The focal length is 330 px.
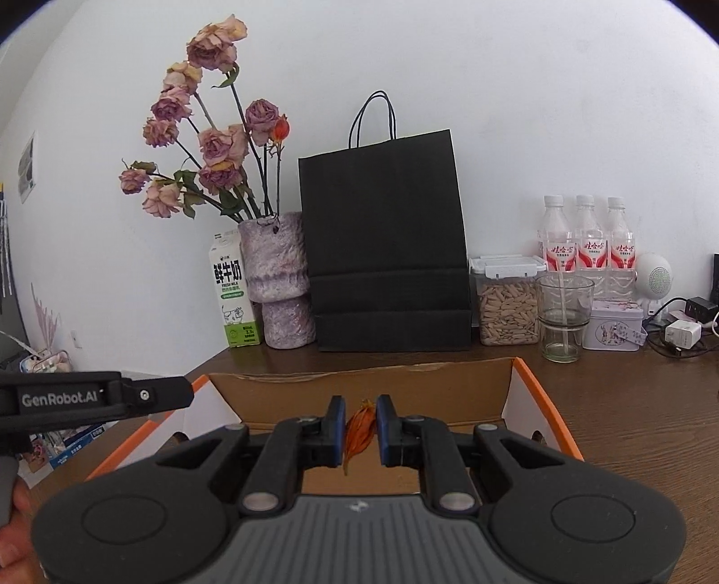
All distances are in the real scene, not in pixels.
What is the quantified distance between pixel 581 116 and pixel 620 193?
0.504 feet

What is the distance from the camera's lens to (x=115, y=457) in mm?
199

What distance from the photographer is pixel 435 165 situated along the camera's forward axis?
0.422 meters

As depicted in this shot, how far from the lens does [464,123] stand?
482mm

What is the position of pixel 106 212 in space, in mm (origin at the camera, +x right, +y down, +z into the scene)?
(-841, -372, 824)

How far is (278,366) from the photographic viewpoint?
1.762 feet

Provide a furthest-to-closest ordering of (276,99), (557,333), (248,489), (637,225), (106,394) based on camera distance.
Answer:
(276,99)
(637,225)
(557,333)
(106,394)
(248,489)

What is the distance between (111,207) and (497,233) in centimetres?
110.0

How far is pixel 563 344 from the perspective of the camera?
0.397m

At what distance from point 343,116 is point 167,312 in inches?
27.41

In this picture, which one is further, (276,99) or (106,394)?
(276,99)

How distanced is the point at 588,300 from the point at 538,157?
0.894ft

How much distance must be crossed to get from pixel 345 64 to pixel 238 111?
259mm

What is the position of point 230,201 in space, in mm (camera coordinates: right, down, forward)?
(-231, -219, 534)

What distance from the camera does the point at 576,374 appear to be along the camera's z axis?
1.193ft

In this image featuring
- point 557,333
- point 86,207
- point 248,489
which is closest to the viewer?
point 248,489

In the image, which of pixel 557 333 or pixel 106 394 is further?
pixel 557 333

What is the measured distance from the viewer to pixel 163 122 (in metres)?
0.436

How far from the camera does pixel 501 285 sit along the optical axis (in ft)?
1.484

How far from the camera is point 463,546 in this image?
43 mm

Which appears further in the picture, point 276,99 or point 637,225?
point 276,99

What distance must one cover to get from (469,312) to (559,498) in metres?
0.443

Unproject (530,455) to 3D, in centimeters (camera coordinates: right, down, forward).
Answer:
(4.3, 3.3, 7.2)
